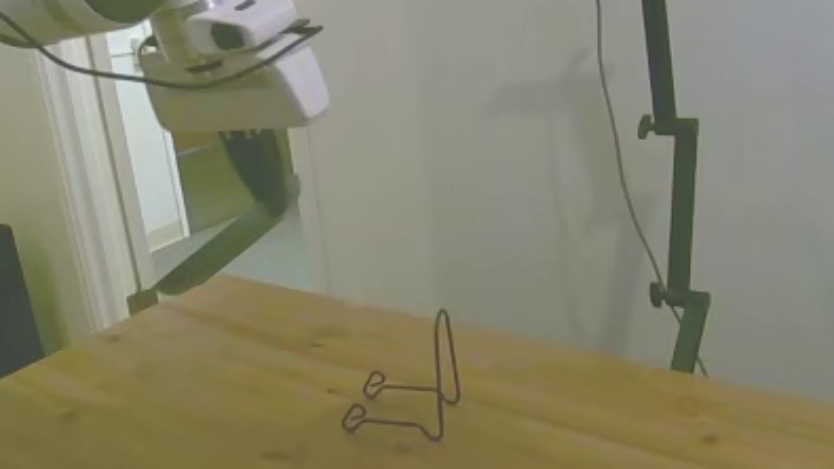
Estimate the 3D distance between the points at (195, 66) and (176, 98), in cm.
7.4
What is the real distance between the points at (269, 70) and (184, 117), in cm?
14.3
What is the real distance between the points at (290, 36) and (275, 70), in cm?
3.3
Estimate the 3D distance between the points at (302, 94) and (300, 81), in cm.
1.1
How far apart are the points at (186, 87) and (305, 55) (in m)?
0.144
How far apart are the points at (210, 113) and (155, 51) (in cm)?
8.6
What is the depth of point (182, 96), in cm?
79.6
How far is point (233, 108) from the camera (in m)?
0.762
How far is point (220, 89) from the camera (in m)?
0.758
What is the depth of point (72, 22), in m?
0.636
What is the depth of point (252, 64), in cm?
71.4
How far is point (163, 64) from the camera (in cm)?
78.6
